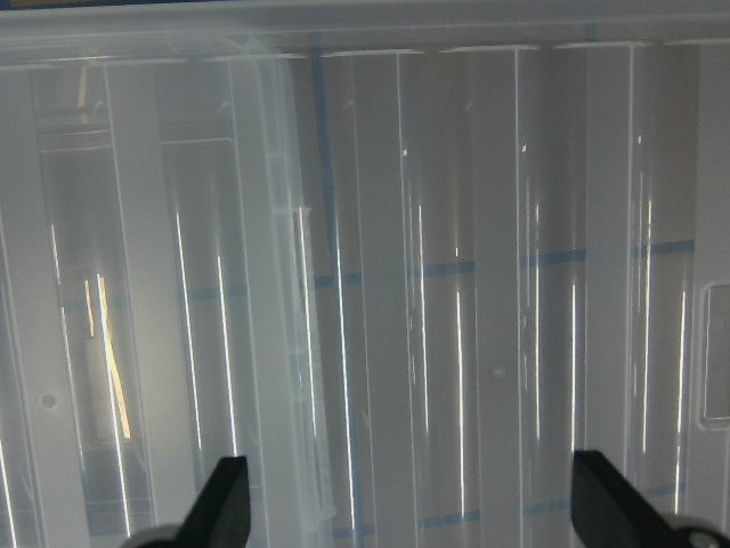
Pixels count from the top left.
Prompt: Report the point-to-point distance between the surface at (499, 508) and the surface at (642, 352). Report lengths in cm.
Response: 20.2 cm.

Prompt: Please compute the straight-line distance between the surface at (573, 90) and the surface at (374, 505). Report lengths in cm.
Response: 41.5 cm.

Prompt: What's the camera depth reading for the surface at (366, 448) (cm)?
Response: 49.1 cm.

Prompt: What is the distance between the camera and the surface at (374, 505) (cm)?
Response: 49.9 cm.

Prompt: How far into the scene is the surface at (552, 435), counting from the camera (cm)?
Response: 50.4 cm.

